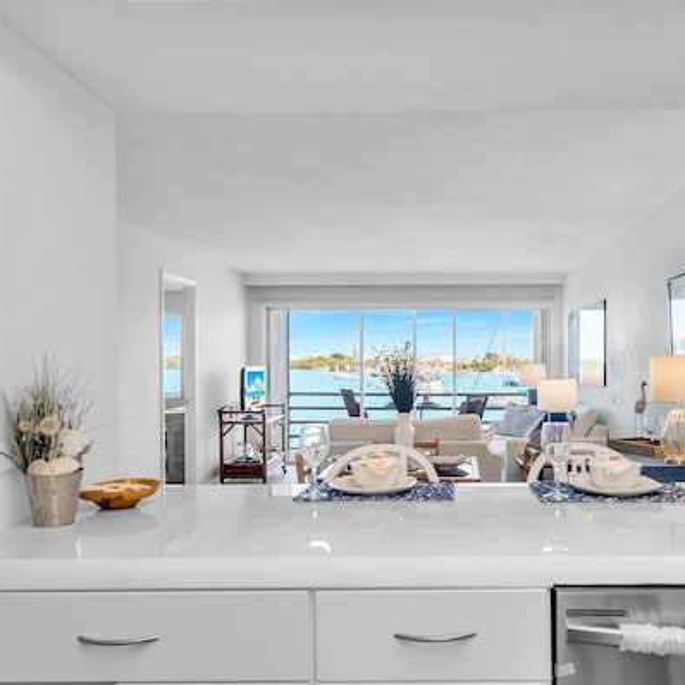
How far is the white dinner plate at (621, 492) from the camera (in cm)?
192.7
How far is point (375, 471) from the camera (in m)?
1.952
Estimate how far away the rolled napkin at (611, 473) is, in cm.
191.9
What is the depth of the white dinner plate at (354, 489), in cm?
194.1
